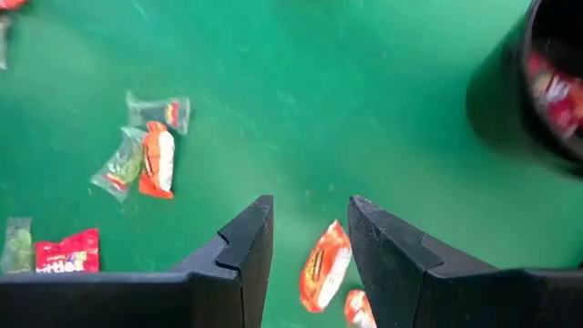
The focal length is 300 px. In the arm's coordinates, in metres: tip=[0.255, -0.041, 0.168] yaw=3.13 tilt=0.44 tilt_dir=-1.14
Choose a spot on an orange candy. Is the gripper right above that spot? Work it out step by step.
Orange candy: at (319, 264)
Where the gripper would land: (339, 189)
Offset right in the image ≈ -0.018 m
Offset up in the image ≈ -0.069 m
Image right, in the arm's axes = (cos(yaw), sin(yaw)) = (cos(3.13), sin(3.13)) = (-1.000, 0.012)
Image up, in the arm's axes = (-sin(yaw), cos(yaw)) = (-0.012, -1.000)
Move = offset right × image right + offset up × image up = -0.018 × (-1.000, 0.012) + (-0.069) × (-0.012, -1.000) = (0.019, 0.069) m
Goal = tip + move = (0.255, -0.041) + (0.019, 0.069) = (0.274, 0.028) m
Distance to move = √(0.019² + 0.069²) = 0.072 m
Lined up (within 0.02 m)? 0.072 ≥ 0.02, so no
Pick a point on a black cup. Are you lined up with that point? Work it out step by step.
Black cup: at (547, 82)
Where the gripper would land: (339, 189)
Offset right in the image ≈ 0.169 m
Offset up in the image ≈ 0.090 m
Image right, in the arm's axes = (cos(yaw), sin(yaw)) = (cos(3.13), sin(3.13)) = (-1.000, 0.012)
Image up, in the arm's axes = (-sin(yaw), cos(yaw)) = (-0.012, -1.000)
Move = offset right × image right + offset up × image up = 0.169 × (-1.000, 0.012) + 0.090 × (-0.012, -1.000) = (-0.170, -0.088) m
Goal = tip + move = (0.255, -0.041) + (-0.170, -0.088) = (0.085, -0.129) m
Distance to move = √((-0.170)² + (-0.088)²) = 0.191 m
Lined up (within 0.02 m)? 0.191 ≥ 0.02, so no
